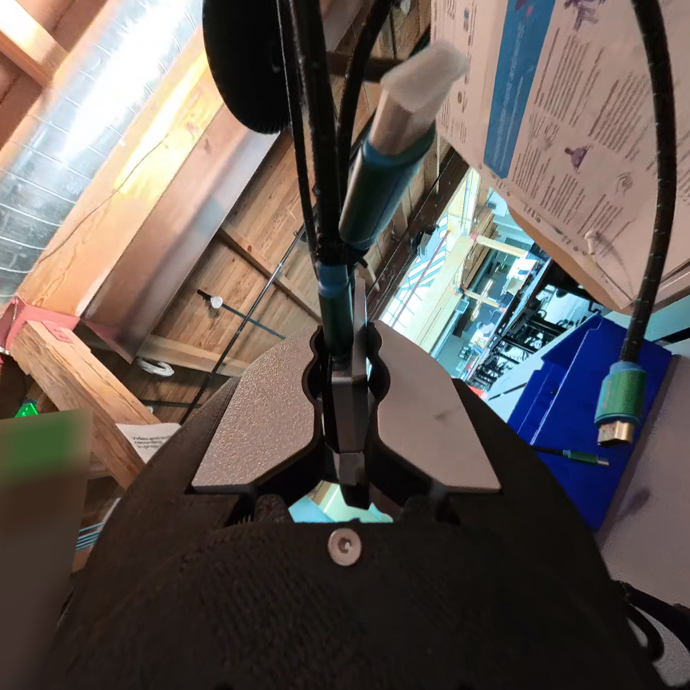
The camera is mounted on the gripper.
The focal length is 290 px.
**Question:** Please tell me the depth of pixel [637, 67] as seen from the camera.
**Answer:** 8.4 in.

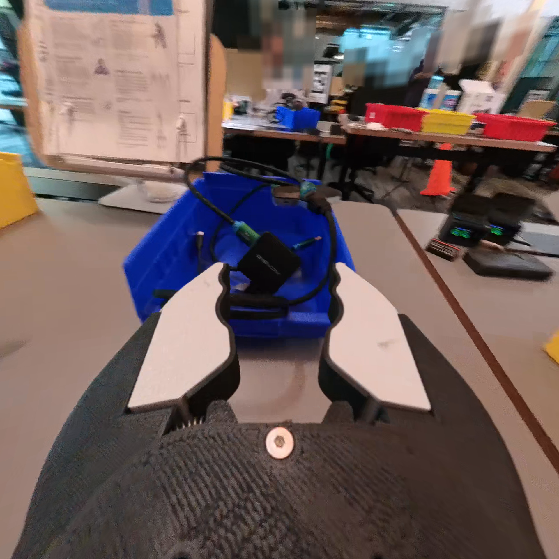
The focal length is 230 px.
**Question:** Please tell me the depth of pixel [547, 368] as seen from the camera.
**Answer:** 11.0 in.

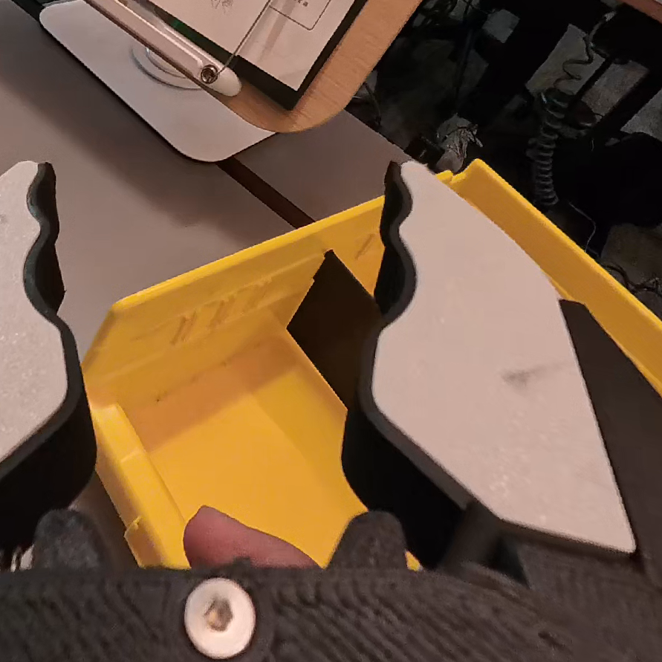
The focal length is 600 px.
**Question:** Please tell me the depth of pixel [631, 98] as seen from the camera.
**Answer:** 68.6 in.

